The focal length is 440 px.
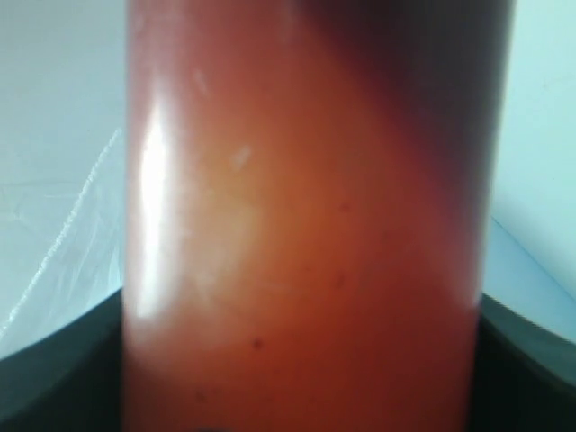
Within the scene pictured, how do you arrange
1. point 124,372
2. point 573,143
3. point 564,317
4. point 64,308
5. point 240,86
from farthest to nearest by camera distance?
point 564,317
point 64,308
point 573,143
point 124,372
point 240,86

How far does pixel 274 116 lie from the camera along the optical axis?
67 millimetres

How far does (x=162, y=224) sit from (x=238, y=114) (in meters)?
0.023

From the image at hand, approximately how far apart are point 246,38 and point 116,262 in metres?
0.460

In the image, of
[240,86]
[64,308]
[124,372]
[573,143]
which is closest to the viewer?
[240,86]

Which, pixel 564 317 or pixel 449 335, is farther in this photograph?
pixel 564 317

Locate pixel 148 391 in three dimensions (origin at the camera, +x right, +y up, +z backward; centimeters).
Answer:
(-2.5, -3.6, -8.2)

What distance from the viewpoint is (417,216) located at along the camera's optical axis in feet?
0.240

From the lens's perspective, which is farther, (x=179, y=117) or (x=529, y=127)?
(x=529, y=127)

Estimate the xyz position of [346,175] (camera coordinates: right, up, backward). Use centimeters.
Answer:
(0.9, 0.3, -6.9)

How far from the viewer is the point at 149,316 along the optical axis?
8.0 cm

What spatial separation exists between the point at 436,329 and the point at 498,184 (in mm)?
415

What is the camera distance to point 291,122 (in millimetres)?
67

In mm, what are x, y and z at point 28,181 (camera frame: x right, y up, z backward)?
(-279, 16, -485)

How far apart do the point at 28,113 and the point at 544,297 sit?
25.10 inches

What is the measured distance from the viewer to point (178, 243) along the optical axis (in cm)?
7.4

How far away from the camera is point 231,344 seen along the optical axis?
0.237 feet

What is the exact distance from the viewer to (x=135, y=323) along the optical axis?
8.4 cm

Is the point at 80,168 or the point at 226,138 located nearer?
the point at 226,138

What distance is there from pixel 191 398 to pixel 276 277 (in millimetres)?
27

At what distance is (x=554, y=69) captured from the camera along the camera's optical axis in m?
0.262

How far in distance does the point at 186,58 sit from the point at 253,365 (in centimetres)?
5.0

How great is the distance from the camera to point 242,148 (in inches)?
2.70
